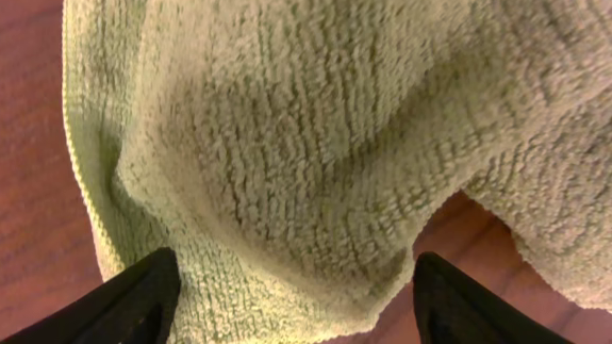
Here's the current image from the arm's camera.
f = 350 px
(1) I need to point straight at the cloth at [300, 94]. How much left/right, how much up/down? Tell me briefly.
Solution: Adjust 0.002 m right and 0.051 m up.
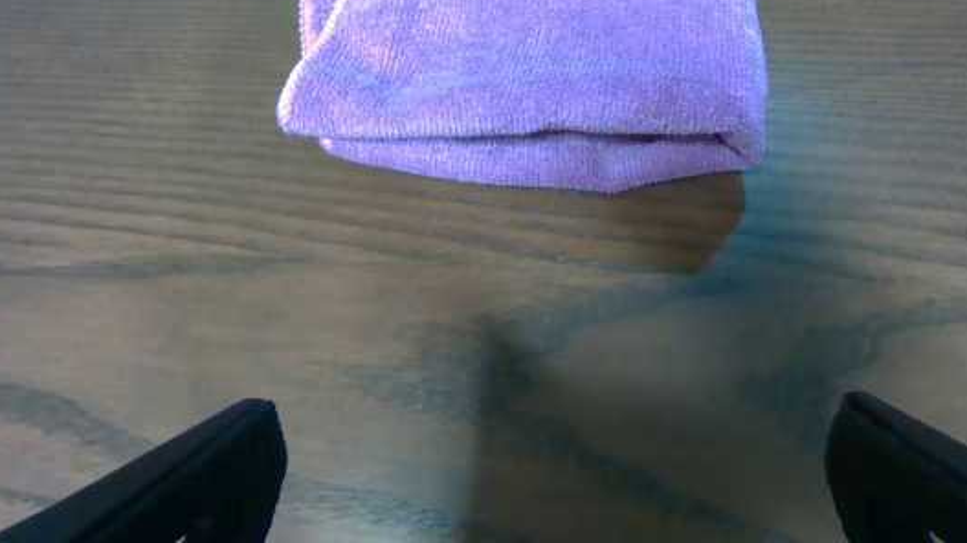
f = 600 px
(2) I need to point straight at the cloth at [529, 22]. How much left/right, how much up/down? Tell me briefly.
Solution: Adjust 0.004 m left and 0.043 m up.
